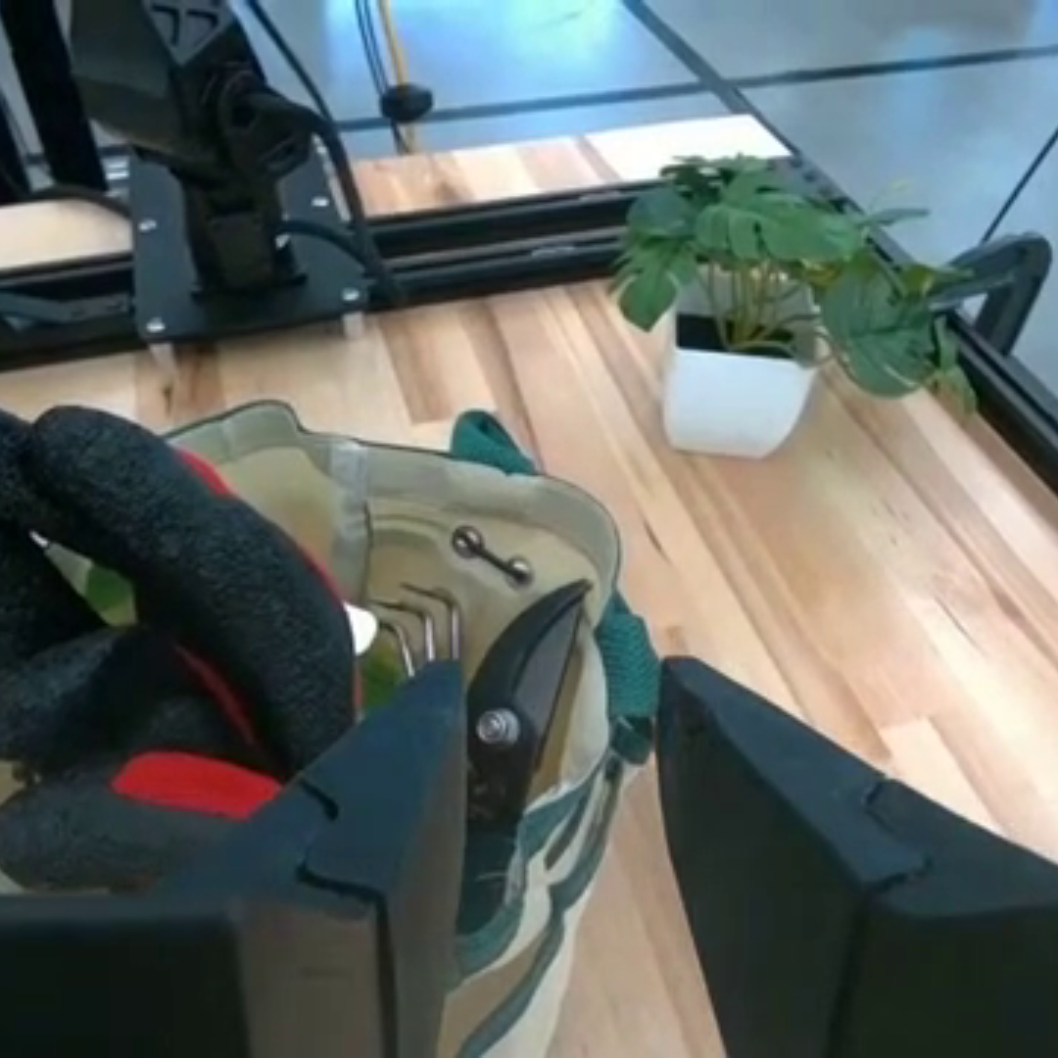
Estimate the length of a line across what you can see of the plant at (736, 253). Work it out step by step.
Actual span ~ 13.3 cm
Edges: (630, 224), (930, 308)
Span in pixels = sqrt((930 - 630)**2 + (308 - 224)**2) = 312 px
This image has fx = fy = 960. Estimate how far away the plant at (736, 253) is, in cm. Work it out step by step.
Distance from the camera = focal length * actual span / span in pixels = 960 * 13.3 / 312 = 40.9 cm
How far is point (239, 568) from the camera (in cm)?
18.6
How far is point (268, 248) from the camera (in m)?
0.522
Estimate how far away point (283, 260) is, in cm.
53.6
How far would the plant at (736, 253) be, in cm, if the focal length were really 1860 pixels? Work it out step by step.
Distance from the camera = focal length * actual span / span in pixels = 1860 * 13.3 / 312 = 79.3 cm
